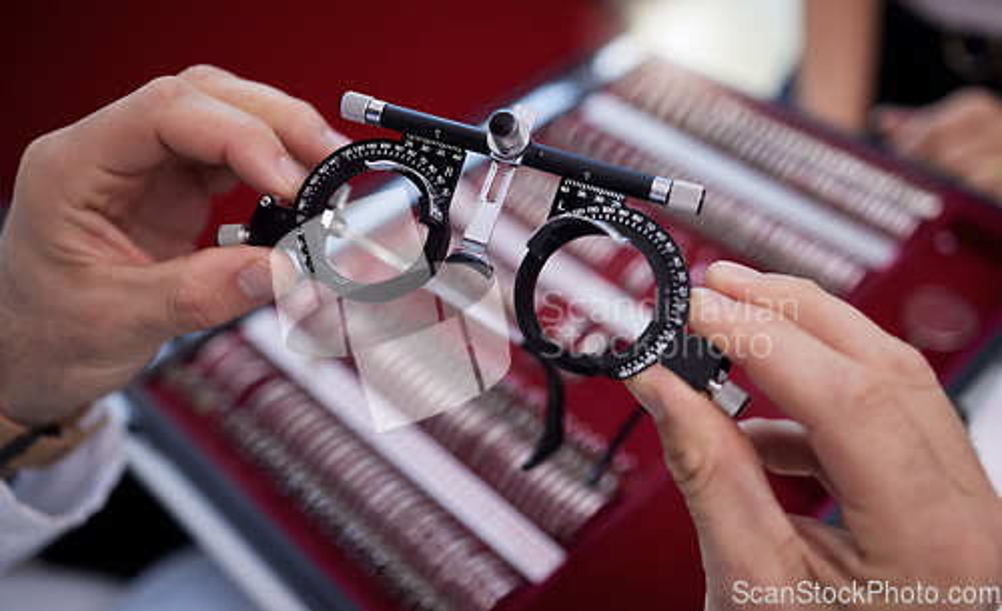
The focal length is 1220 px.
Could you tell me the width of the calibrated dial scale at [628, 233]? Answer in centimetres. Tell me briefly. The real width of the calibrated dial scale at [628, 233] is roughly 4.7cm.
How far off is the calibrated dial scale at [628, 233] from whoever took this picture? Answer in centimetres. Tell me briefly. Seen from the camera, the calibrated dial scale at [628, 233] lies at a depth of 32.9cm.
